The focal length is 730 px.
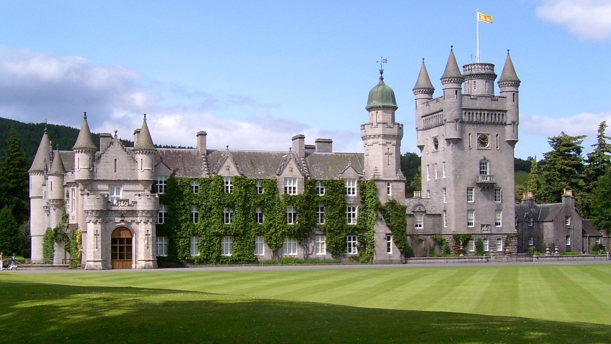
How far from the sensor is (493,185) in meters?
70.8

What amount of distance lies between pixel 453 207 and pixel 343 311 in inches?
1981

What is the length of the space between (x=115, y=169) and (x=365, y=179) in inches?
785

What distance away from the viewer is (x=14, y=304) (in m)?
21.5

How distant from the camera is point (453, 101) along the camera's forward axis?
69.6 meters

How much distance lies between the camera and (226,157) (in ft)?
186

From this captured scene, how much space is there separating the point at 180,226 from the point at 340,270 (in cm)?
1531

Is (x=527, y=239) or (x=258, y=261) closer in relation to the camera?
(x=258, y=261)

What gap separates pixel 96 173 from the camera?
2067 inches

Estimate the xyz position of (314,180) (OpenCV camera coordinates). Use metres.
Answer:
(0.73, 0.65, 58.47)

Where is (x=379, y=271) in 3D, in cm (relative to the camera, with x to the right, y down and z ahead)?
(428, 579, 4272)

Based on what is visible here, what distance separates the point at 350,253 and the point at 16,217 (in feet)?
115

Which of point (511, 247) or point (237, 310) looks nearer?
point (237, 310)

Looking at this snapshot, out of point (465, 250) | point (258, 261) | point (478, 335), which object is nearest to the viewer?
point (478, 335)

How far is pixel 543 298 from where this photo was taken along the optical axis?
87.4 ft

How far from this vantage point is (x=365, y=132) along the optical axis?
197 ft

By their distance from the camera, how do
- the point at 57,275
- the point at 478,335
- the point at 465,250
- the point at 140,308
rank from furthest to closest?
the point at 465,250, the point at 57,275, the point at 140,308, the point at 478,335

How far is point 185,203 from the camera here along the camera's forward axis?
2163 inches

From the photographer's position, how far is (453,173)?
69375 mm

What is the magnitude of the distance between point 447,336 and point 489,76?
60634 millimetres

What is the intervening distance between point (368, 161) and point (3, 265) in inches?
1144

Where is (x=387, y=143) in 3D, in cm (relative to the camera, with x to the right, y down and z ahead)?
(671, -234, 5966)
